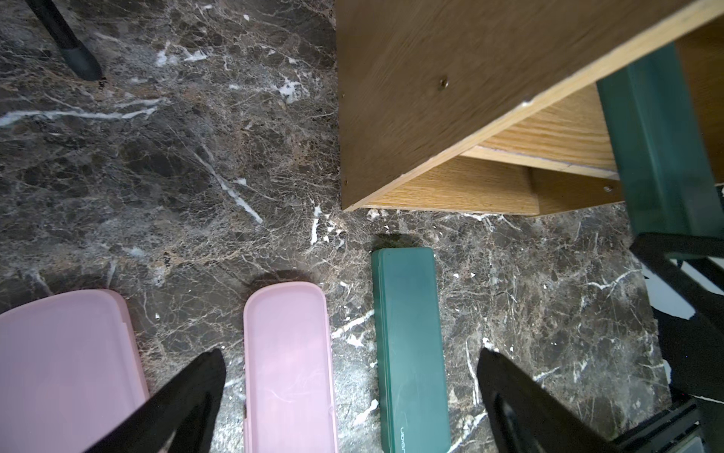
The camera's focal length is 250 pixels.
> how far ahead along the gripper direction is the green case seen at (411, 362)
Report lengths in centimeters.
Approx. 10.6 centimeters.
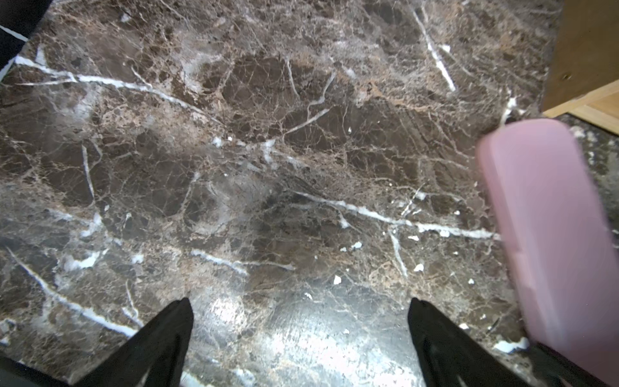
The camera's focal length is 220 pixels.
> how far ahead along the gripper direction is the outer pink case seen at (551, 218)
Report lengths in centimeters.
Approx. 9.3 centimeters.
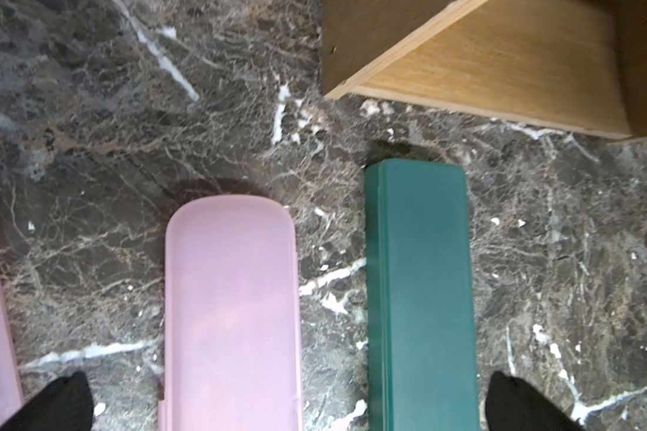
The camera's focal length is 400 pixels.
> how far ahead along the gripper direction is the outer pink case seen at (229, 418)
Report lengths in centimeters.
Approx. 6.7 centimeters.
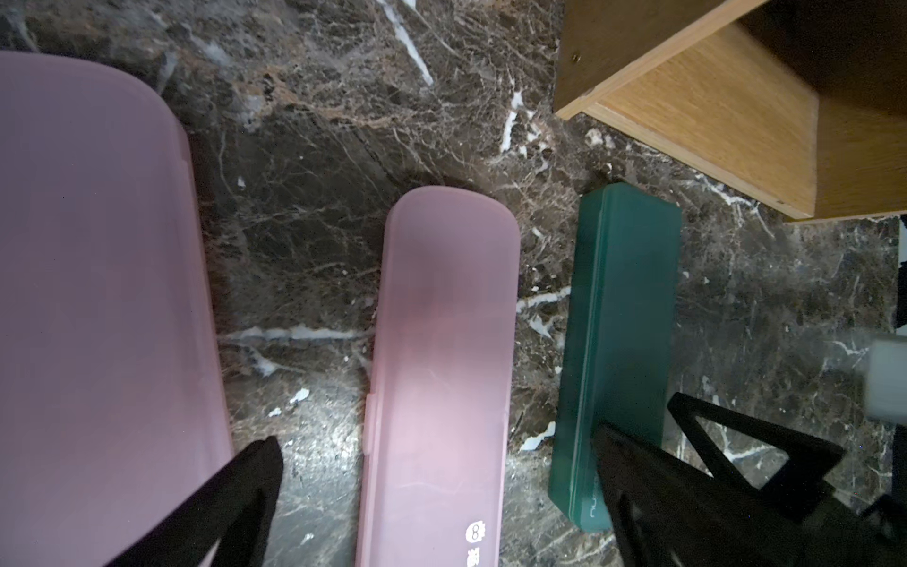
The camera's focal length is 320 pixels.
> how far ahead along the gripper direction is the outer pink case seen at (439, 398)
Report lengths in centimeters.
Approx. 5.1 centimeters.
